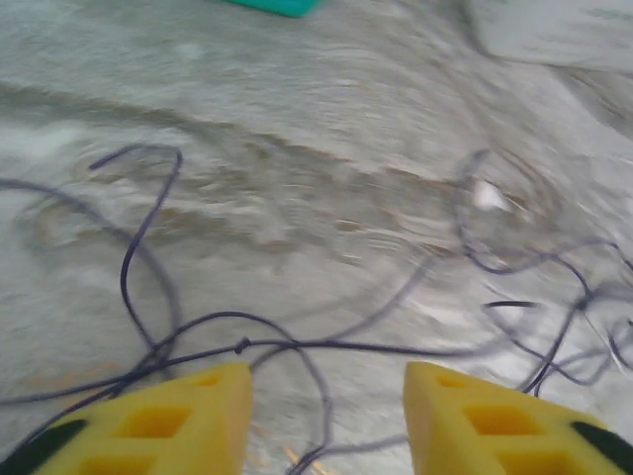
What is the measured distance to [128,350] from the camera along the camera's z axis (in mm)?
142

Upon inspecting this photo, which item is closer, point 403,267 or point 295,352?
point 295,352

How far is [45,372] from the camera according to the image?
0.432 ft

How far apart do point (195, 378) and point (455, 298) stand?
14.9 cm

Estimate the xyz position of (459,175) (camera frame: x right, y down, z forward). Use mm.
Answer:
(79, -36, 222)

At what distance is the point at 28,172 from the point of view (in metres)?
0.148

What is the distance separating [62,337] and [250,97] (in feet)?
0.430

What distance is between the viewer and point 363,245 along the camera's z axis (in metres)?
0.188

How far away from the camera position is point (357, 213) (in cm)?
19.2

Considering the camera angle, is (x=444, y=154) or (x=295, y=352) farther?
(x=444, y=154)

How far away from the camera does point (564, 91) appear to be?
28.0 centimetres

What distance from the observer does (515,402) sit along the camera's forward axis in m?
0.071

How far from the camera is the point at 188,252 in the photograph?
0.523ft

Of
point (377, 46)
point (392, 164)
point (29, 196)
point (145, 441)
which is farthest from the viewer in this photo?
point (377, 46)

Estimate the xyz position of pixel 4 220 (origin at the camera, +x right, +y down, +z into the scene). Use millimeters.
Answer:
(-116, -7, 141)

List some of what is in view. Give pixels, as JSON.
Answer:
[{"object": "dark cable", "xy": [298, 344]}]

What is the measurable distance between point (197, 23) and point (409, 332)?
0.606 ft

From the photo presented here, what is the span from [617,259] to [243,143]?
242mm
